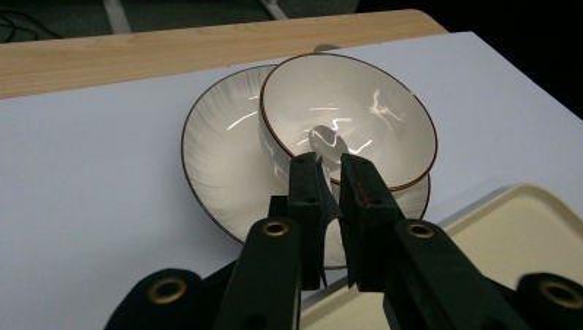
Question: Which is nearer in depth, the point at (171, 64) or the point at (382, 324)? Answer in a sentence.
Answer: The point at (382, 324) is the nearer one.

Question: Find the distance between the point at (84, 31) and the camera. Tell me briefly.
Answer: 139.0 cm, roughly.

Question: How far away from the viewer does the point at (138, 267) sit? Answer in a sentence.
Answer: It's 18.8 cm away.

Question: Is the point at (503, 218) nearer to the camera than the point at (411, 88), or the other way round? Tell me briefly.
Answer: Closer: the point at (503, 218)

Question: Where along the depth axis is the point at (249, 117), counting from the camera? Answer in a sentence.
Answer: I'd estimate 26.1 cm.

Question: Checking: how far is the point at (382, 324) from the point at (503, 218)? Tell me briefly.
Answer: Approximately 15.1 cm.

